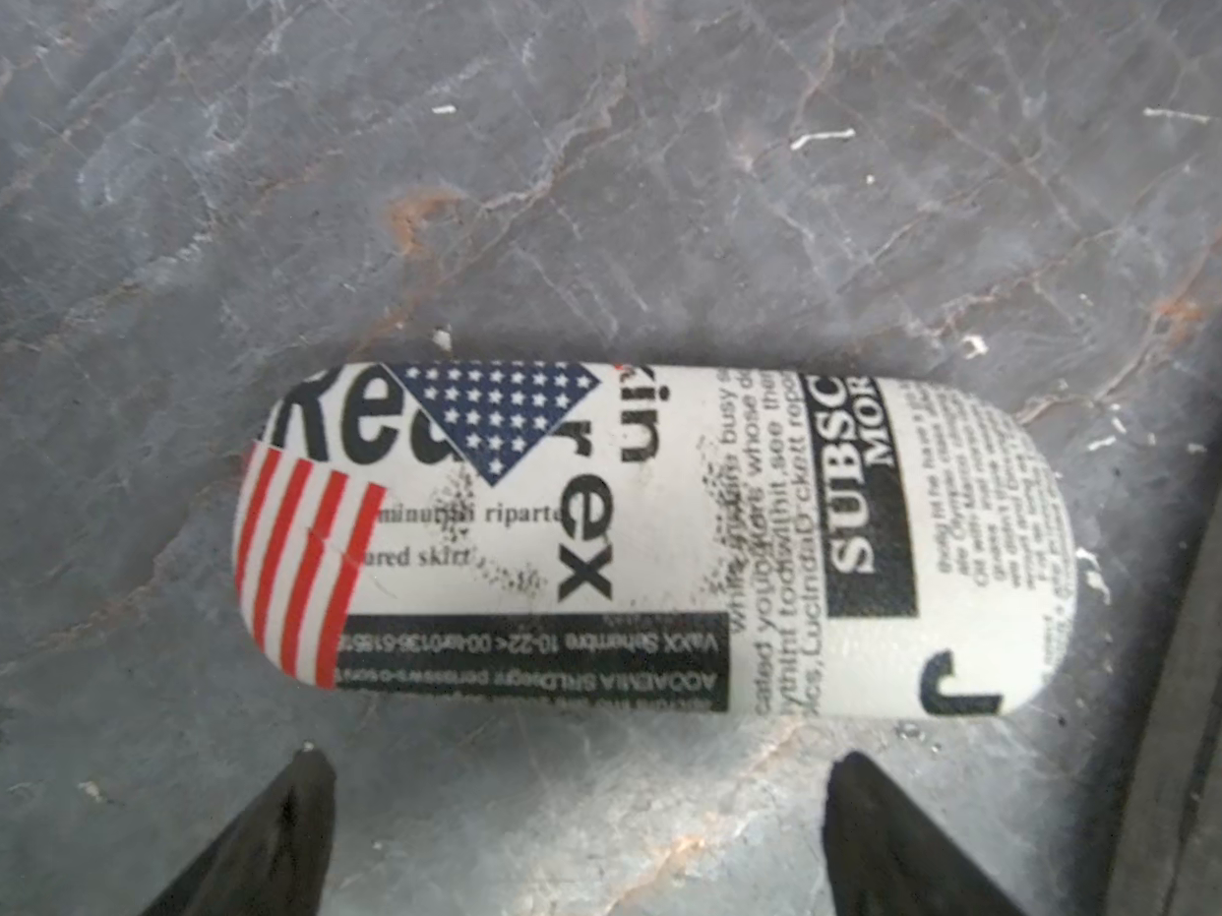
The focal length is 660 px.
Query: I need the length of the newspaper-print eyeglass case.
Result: It measures roughly 157 millimeters.
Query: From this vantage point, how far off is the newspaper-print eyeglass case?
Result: Its depth is about 119 millimeters.
